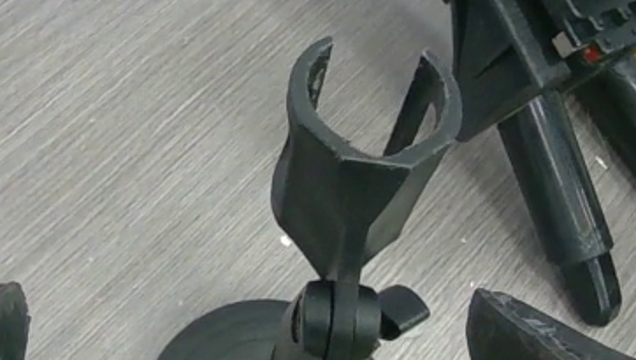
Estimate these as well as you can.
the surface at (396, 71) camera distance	17.3 inches
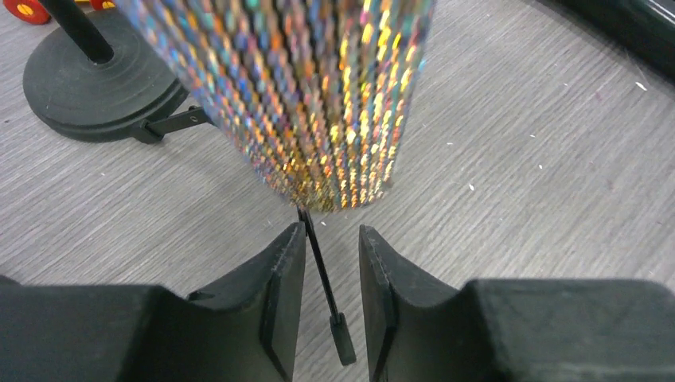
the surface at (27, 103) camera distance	9.5 inches
